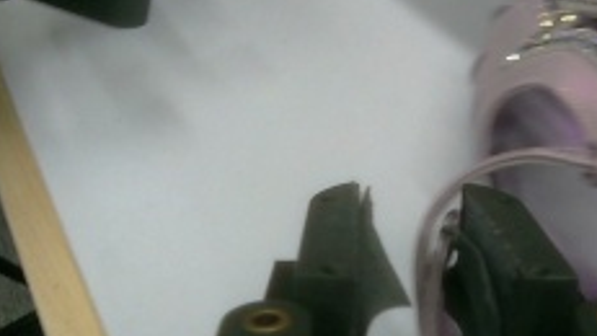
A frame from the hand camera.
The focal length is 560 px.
(1) does the camera sit more than 3 cm from the point at 251,334
Solution: Yes
(2) does the camera sit more than 10 cm from the point at 166,68
Solution: Yes
(3) does the camera sit more than 30 cm from the point at 89,275
Solution: No
(4) does the camera sit more than 30 cm from the point at 254,84
Solution: No
(5) does the camera sit more than 42 cm from the point at 55,316
Solution: No
(6) does the camera sit more than 27 cm from the point at 257,174
Solution: No
(7) Please give distance of the point at 89,275 from the point at 257,174. Use centimeters. No need to be exact.
Solution: 6
(8) Quick one: depth of the point at 280,223 in centimeters? No need to be exact.
Solution: 18
